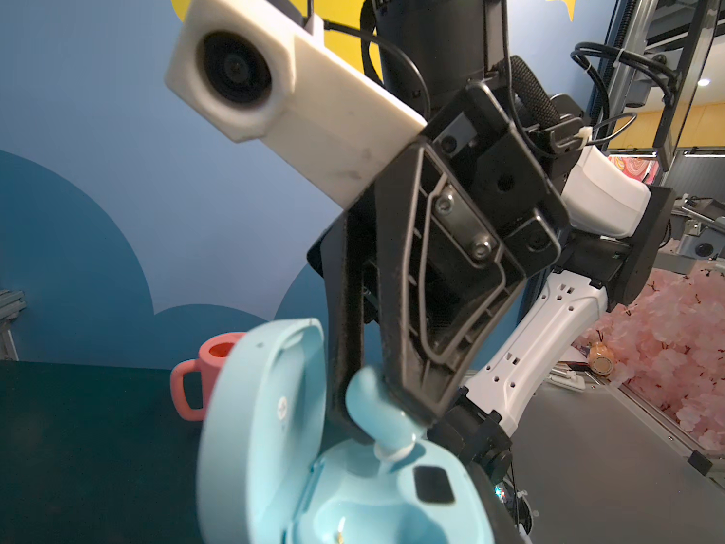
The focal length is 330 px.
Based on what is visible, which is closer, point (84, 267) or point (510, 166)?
point (510, 166)

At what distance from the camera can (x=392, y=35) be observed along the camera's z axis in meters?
0.18

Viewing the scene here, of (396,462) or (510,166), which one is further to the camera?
(510,166)

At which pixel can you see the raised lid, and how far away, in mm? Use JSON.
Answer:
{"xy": [264, 430], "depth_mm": 77}

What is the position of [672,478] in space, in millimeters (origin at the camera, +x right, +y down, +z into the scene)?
(521, 321, 495)

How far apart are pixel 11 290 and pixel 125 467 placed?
14.09 inches

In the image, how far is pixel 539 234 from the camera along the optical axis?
11.5 centimetres

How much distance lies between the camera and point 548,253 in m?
0.12

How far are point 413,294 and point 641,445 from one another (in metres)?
0.74

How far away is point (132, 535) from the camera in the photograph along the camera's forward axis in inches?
13.09

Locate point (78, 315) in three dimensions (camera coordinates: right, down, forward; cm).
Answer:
(-46.5, 6.8, 56.5)

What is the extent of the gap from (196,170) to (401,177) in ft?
1.64

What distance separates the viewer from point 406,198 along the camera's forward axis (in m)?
0.10

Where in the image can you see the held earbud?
[370, 398]

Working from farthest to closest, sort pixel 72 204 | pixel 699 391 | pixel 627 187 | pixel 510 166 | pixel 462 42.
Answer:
pixel 699 391, pixel 72 204, pixel 627 187, pixel 462 42, pixel 510 166

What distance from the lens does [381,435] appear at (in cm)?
8.4

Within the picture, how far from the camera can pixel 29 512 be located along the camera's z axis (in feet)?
1.12

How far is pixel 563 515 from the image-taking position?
0.41 meters

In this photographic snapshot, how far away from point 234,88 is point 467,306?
0.10 meters
